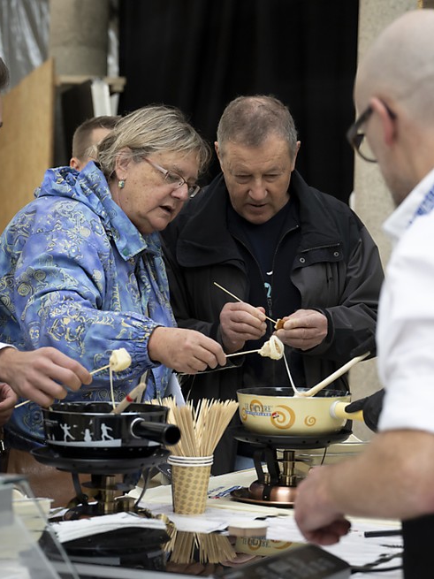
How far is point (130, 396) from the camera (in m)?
1.900
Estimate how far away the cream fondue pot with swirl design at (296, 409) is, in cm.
222.3
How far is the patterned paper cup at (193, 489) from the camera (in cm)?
207.4
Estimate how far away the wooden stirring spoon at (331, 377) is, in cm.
242.7
